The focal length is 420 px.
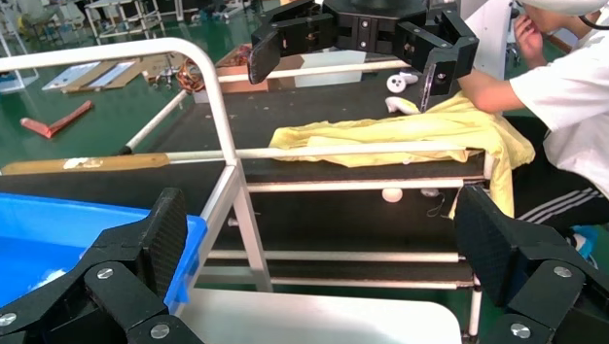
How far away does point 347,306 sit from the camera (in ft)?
2.390

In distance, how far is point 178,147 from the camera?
1.402 meters

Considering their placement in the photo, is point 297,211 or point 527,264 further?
point 297,211

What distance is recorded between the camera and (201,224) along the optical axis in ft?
1.701

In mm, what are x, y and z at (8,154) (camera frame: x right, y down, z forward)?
(-2624, -159, 3663)

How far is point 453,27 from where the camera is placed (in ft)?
1.017

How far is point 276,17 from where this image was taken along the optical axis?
0.325 m

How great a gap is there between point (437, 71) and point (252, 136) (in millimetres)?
1138

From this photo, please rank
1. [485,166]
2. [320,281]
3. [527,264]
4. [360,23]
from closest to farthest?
[527,264] → [360,23] → [485,166] → [320,281]

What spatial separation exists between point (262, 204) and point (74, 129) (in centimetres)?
317.1

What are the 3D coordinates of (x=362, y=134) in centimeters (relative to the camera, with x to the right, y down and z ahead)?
(15.6, -10.1, 115.7)

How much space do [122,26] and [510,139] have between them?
634.2 cm

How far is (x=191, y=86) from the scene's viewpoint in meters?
1.637

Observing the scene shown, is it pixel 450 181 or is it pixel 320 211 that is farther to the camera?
pixel 320 211

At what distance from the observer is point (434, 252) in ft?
4.744

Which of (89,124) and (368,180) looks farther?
(89,124)

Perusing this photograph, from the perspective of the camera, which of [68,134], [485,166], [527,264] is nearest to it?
[527,264]

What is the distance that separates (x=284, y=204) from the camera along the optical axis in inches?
65.40

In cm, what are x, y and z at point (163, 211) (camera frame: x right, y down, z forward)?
(-4.7, 1.3, 13.9)

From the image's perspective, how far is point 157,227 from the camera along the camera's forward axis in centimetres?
13.1

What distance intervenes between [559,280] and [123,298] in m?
0.104

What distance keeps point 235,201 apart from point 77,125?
3.946m

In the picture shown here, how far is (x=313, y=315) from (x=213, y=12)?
616.9cm
